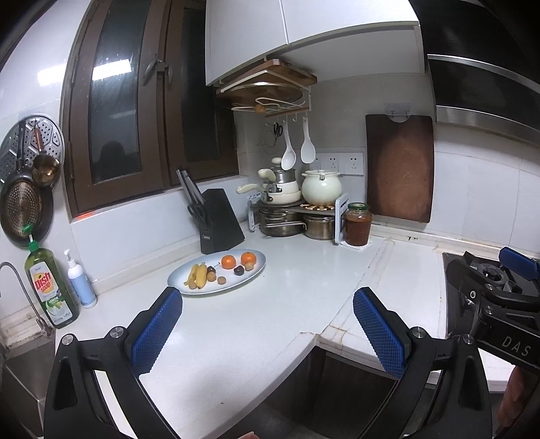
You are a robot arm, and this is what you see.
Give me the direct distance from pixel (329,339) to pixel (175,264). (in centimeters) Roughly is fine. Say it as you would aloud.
fifty-eight centimetres

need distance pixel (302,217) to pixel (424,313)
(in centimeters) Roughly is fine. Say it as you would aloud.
sixty centimetres

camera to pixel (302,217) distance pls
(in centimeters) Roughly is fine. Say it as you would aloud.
eighty-five centimetres

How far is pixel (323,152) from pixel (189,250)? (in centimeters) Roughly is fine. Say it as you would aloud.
sixty-nine centimetres

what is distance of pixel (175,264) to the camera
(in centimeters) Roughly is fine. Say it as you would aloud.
seventy centimetres

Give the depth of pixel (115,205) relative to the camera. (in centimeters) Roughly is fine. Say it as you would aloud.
fifty-five centimetres

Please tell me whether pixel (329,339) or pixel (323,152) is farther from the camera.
pixel (323,152)

